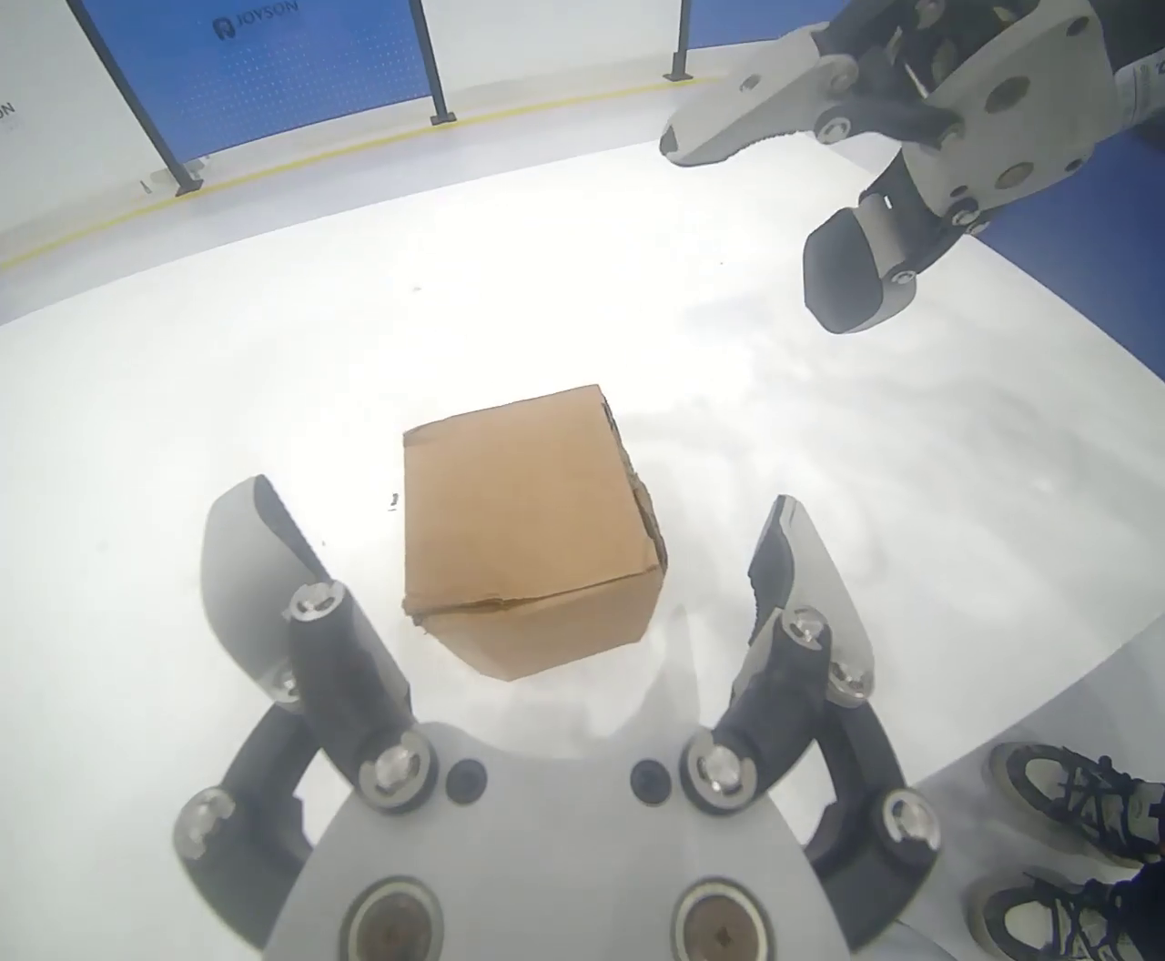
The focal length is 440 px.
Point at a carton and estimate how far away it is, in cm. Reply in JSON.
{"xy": [531, 531], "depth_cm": 14.2}
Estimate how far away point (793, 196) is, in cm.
40.9
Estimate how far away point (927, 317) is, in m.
0.303
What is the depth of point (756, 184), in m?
0.426
